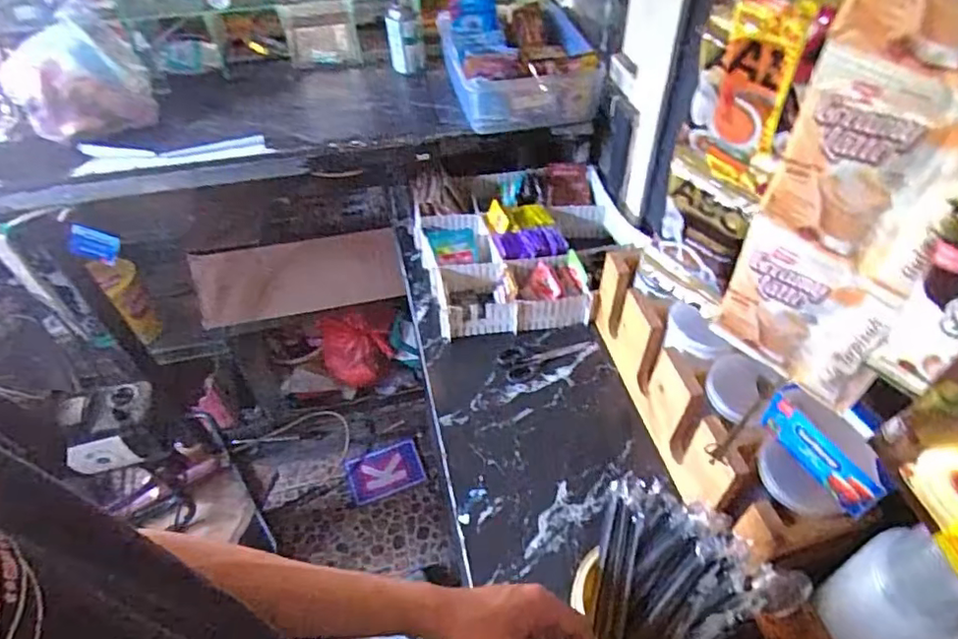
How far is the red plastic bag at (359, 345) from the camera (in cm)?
151.7
